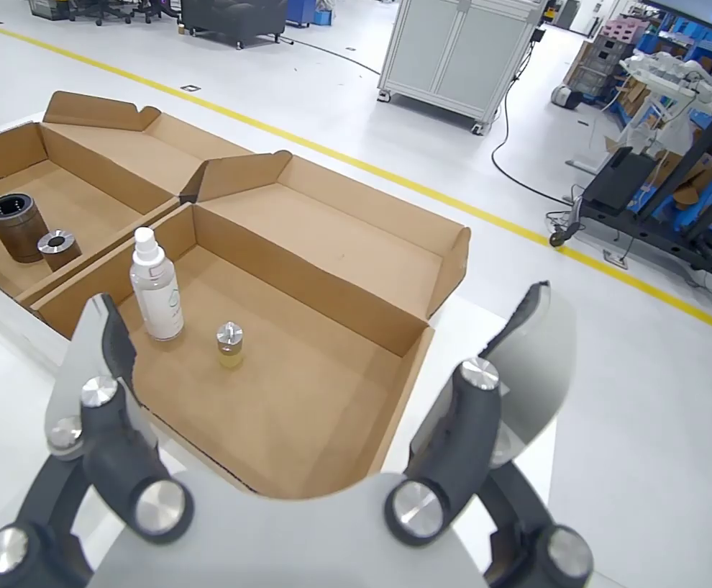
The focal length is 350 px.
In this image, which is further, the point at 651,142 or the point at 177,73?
the point at 177,73

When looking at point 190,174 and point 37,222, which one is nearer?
point 37,222

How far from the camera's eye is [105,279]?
13.03 inches

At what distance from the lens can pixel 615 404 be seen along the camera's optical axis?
4.112 feet

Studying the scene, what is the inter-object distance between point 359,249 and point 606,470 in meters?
1.117

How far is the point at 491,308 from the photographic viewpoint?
1.408 m

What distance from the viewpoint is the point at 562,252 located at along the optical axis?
1.781 metres

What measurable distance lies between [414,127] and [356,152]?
26.89 inches

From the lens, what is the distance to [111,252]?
32.9 cm

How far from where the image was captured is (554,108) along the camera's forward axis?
11.200 ft

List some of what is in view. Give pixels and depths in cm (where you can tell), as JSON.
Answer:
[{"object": "small metal-capped fitting", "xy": [229, 342], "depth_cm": 32.7}, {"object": "dark cylindrical bearing", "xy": [12, 228], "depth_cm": 32.7}, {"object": "white spray bottle", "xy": [157, 290], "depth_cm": 29.6}, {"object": "small metal ring", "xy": [58, 250]}]

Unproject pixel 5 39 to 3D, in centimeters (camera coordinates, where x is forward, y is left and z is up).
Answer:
(204.1, 272.3, 198.5)

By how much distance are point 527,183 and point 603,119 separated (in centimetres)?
226.3

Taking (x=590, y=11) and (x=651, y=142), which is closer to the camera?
(x=651, y=142)

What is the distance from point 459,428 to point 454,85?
106.12 inches

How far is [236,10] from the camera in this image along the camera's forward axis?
2.530m

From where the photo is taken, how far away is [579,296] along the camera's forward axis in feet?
5.199

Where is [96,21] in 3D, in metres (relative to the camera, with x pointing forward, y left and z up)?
(2.634, 2.408, 2.558)
